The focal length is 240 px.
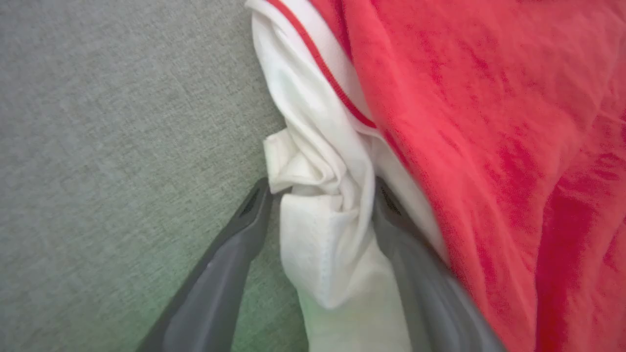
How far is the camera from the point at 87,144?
0.275ft

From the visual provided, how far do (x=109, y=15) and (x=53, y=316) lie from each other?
0.11 meters

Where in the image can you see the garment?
(489, 146)

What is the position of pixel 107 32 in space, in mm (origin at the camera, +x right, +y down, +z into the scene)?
(-79, -52, 89)

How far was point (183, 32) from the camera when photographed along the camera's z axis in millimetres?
93

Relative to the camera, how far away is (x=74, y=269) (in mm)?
79

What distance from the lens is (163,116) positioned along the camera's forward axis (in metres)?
0.09

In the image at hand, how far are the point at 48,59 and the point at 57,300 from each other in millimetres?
88

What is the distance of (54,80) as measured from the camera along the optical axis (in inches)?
3.31

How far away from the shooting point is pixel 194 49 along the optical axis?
0.306ft

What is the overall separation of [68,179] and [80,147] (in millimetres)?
12

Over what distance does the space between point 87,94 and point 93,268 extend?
0.06m

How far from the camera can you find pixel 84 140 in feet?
0.28

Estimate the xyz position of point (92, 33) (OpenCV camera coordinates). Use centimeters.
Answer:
(-8.4, -5.2, 8.8)

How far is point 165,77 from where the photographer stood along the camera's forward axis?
9.1 cm
